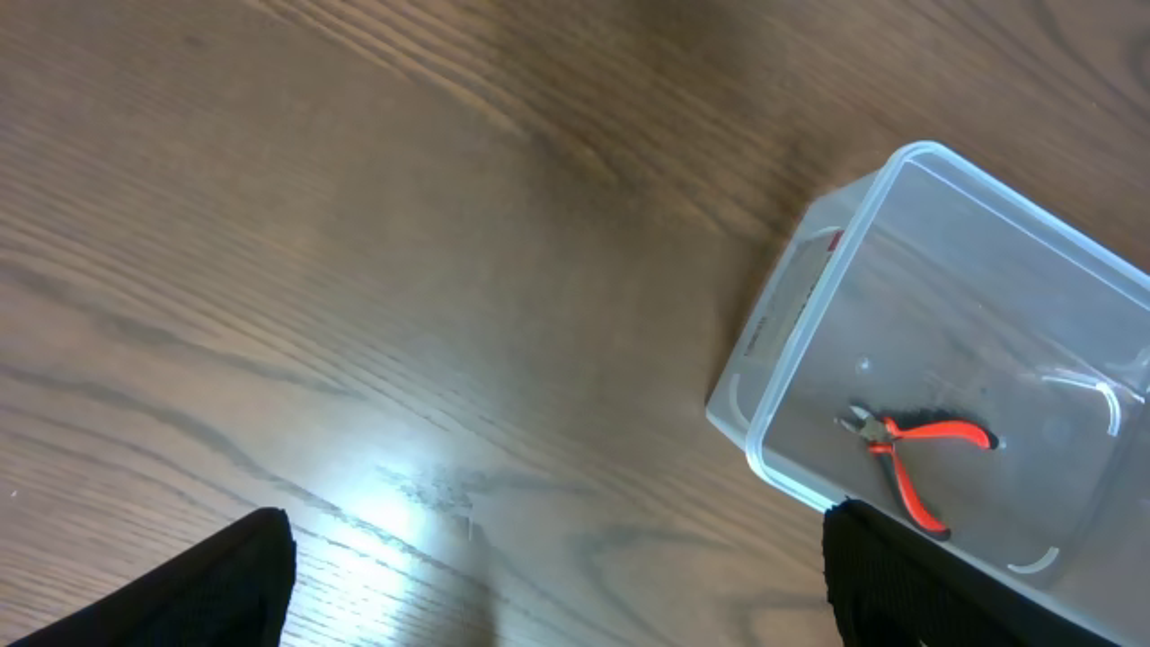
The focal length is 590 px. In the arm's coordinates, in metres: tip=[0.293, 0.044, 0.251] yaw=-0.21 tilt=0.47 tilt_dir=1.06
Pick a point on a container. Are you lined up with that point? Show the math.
Container: at (944, 304)
Spot straight below the gripper: (511, 376)
Gap right in the image ≈ 0.288 m
Gap up in the image ≈ 0.047 m
Image right, in the arm's axes = (cos(yaw), sin(yaw)) = (cos(-0.21), sin(-0.21)) = (0.978, -0.208)
Image up, in the arm's axes = (-sin(yaw), cos(yaw)) = (0.208, 0.978)
Move = gap right × image right + gap up × image up = 0.288 × (0.978, -0.208) + 0.047 × (0.208, 0.978) = (0.291, -0.014) m
New position = tip + move = (0.293, 0.044) + (0.291, -0.014) = (0.584, 0.030) m
Length of the move = √(0.291² + (-0.014)²) = 0.291 m
Lined up (within 0.02 m)? 0.291 ≥ 0.02, so no
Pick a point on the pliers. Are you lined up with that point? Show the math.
Pliers: at (881, 432)
Spot straight below the gripper: (511, 376)
Gap right in the image ≈ 0.244 m
Gap up in the image ≈ -0.038 m
Image right, in the arm's axes = (cos(yaw), sin(yaw)) = (cos(-0.21), sin(-0.21)) = (0.978, -0.208)
Image up, in the arm's axes = (-sin(yaw), cos(yaw)) = (0.208, 0.978)
Move = gap right × image right + gap up × image up = 0.244 × (0.978, -0.208) + (-0.038) × (0.208, 0.978) = (0.231, -0.088) m
New position = tip + move = (0.293, 0.044) + (0.231, -0.088) = (0.524, -0.044) m
Length of the move = √(0.231² + (-0.088)²) = 0.247 m
Lined up (within 0.02 m)? 0.247 ≥ 0.02, so no
